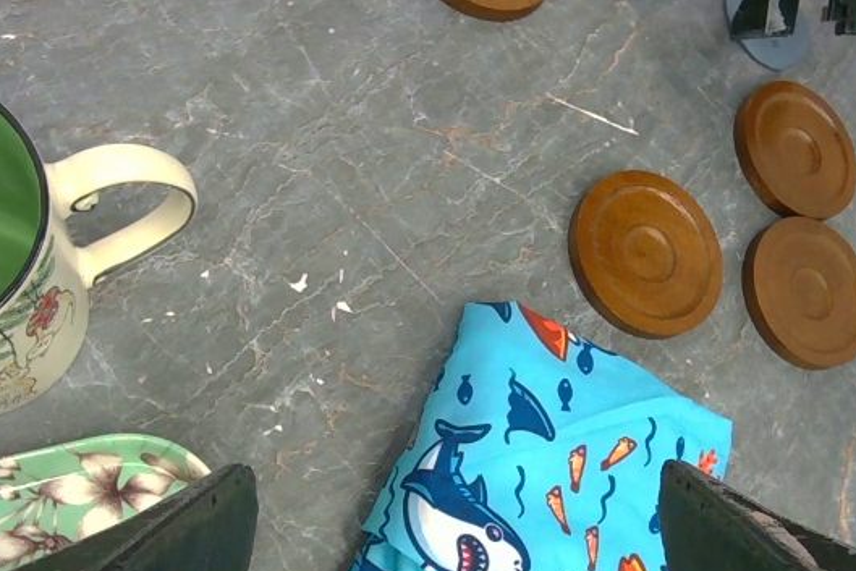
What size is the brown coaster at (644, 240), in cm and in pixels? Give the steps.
Actual size ≈ 10.7 cm
Edges: (607, 178), (683, 331)
Size in pixels = √((683 - 607)² + (331 - 178)²) = 171 px
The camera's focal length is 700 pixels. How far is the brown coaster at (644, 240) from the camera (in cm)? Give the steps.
Depth = focal length · actual size / size in pixels = 700 · 10.7 / 171 = 43.8 cm
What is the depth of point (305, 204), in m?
0.37
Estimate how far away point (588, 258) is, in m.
0.42
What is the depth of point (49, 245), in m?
0.23
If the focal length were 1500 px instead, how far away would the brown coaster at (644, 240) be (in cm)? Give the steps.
Depth = focal length · actual size / size in pixels = 1500 · 10.7 / 171 = 93.9 cm
